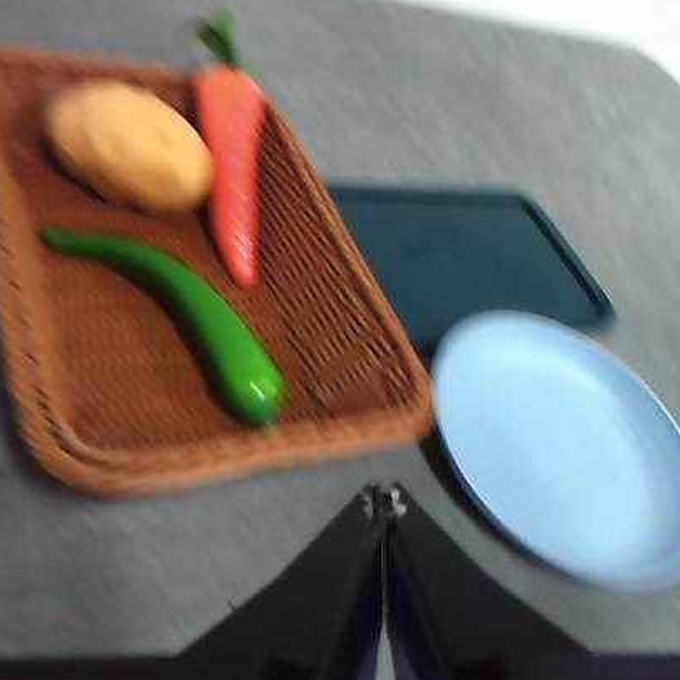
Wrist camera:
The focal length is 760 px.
The gripper's remaining advance to be level with the pepper is 27.1 centimetres.
Out of the brown wicker basket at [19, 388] and the red-orange carrot, the TCP is closer to the brown wicker basket.
Viewed through the wrist-mounted camera, the yellow-brown potato is displaced vertically from the gripper's boresight by 3.4 centimetres up.
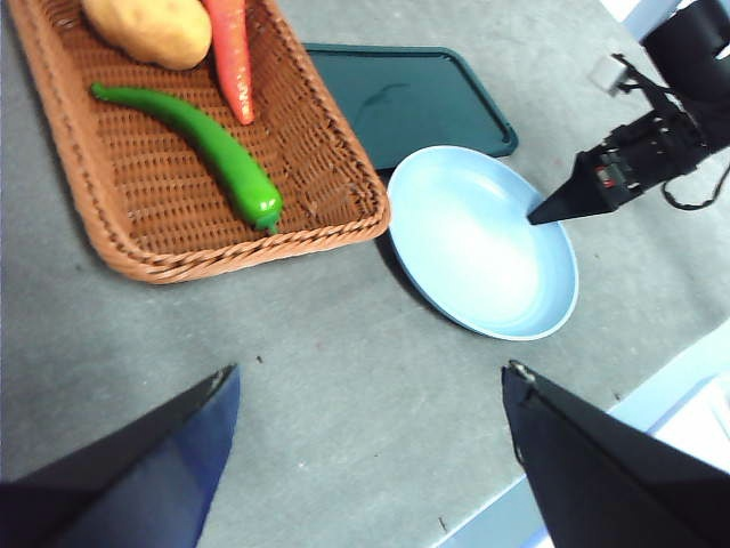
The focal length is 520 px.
The gripper's remaining advance to be level with the pepper is 25.8 centimetres.
Out of the wicker basket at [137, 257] and the plate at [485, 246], the TCP is closer to the wicker basket.
Viewed through the wrist-mounted camera, the pepper is displaced vertically from the gripper's boresight by 3.1 centimetres up.
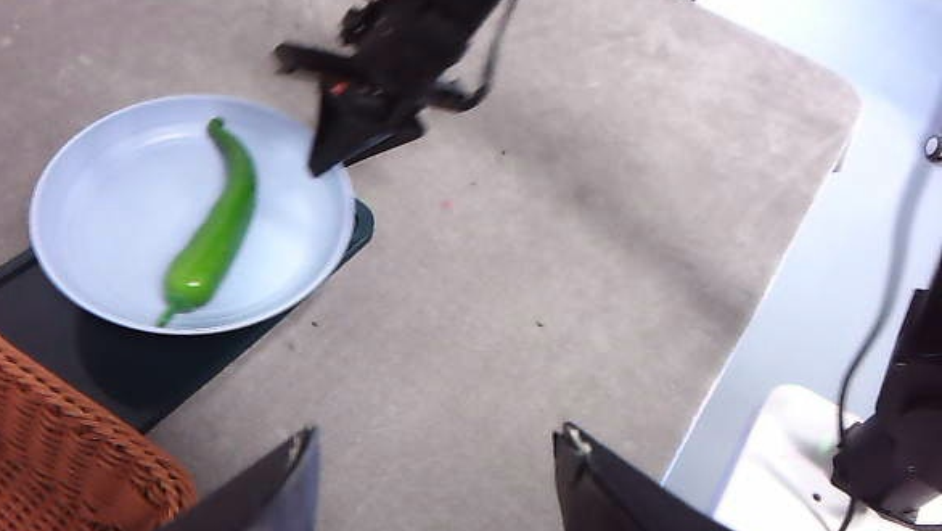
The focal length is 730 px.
The gripper's remaining advance to be level with the basket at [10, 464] is 25.2 centimetres.
Viewed through the wrist-mounted camera, the basket is displaced vertically from the gripper's boresight by 16.7 centimetres down.
